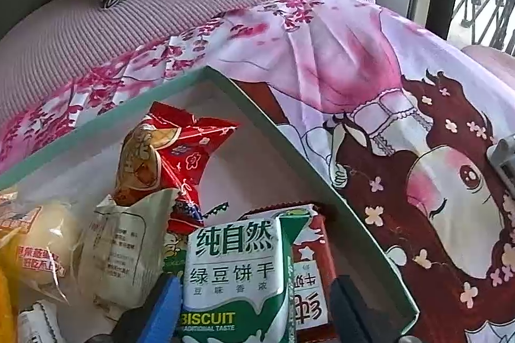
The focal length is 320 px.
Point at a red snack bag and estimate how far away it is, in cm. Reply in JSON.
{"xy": [168, 150], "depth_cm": 16.7}
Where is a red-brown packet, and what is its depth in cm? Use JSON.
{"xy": [314, 271], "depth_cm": 14.3}
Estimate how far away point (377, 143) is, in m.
0.211
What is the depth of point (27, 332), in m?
0.135
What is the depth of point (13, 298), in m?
0.126
